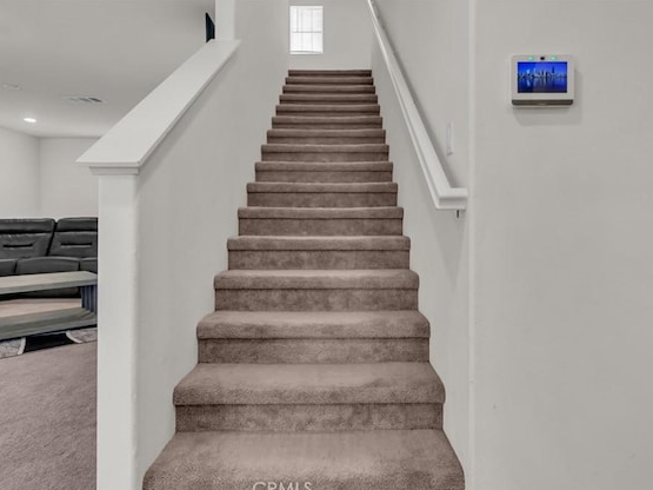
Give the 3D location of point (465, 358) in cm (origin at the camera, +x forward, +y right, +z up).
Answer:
(123, 44, -36)

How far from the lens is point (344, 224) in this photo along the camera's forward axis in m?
2.37

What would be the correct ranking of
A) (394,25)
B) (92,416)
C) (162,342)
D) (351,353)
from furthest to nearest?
(394,25), (92,416), (351,353), (162,342)

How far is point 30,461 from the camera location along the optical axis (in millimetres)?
1731

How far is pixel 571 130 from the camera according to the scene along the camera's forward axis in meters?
1.18

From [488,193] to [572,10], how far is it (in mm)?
603

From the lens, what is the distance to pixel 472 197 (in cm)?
120

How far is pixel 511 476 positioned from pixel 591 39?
1.35m

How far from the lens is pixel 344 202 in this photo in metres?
2.56

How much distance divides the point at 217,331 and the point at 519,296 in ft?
3.87

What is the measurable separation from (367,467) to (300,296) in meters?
0.84

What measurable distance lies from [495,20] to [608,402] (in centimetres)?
121

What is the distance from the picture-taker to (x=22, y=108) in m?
6.29

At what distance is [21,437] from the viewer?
192 cm

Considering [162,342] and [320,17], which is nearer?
[162,342]

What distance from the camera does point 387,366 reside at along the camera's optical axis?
1.63 metres

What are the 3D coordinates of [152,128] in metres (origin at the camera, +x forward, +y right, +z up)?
(1.32, -0.56, 0.38)

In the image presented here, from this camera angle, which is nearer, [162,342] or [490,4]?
[490,4]

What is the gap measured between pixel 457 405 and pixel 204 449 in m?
0.86

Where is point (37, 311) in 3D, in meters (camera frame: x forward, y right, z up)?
(3.99, -2.81, -0.65)

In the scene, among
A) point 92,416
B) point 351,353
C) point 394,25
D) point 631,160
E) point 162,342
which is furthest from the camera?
point 394,25

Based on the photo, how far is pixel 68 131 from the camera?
7.77 metres

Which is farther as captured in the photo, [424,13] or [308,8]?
[308,8]
